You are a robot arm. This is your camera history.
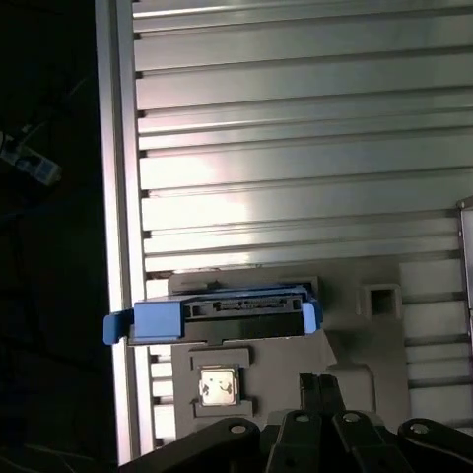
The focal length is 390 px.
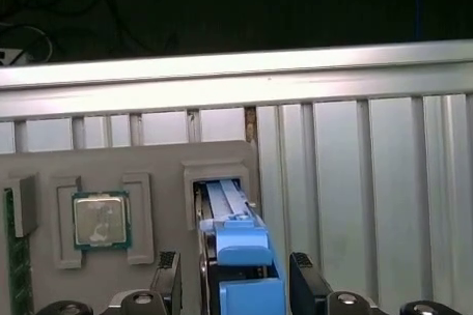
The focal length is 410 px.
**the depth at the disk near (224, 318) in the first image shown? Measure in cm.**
21.8 cm

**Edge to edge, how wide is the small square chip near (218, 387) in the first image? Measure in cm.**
3.7 cm

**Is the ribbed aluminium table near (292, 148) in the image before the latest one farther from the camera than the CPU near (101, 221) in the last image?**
yes

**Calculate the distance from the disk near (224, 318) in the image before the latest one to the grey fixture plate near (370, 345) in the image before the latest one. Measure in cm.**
18.9 cm

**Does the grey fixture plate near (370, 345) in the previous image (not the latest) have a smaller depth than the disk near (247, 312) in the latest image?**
no

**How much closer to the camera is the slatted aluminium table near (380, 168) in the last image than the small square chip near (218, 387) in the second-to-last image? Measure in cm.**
5.8 cm

